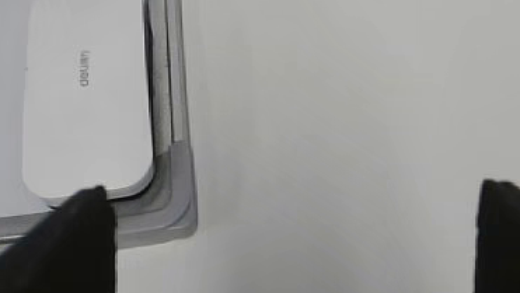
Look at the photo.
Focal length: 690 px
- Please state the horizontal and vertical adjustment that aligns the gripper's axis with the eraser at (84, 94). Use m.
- left: 0.104 m; down: 0.078 m
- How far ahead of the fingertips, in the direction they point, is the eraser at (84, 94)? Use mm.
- 226 mm
